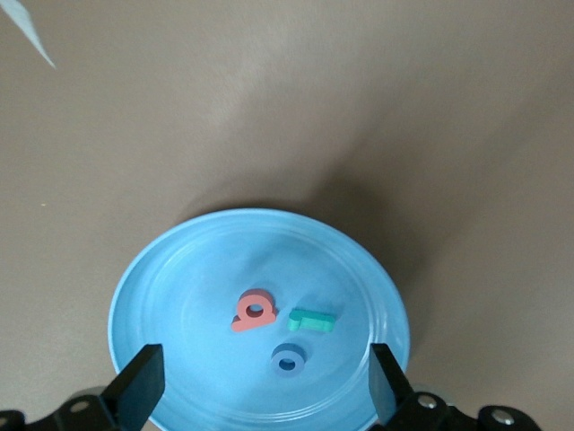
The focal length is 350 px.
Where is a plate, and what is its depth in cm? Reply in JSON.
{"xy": [161, 269], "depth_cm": 22.6}
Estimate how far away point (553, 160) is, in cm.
20.9
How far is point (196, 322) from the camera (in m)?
0.245
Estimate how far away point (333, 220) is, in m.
0.223
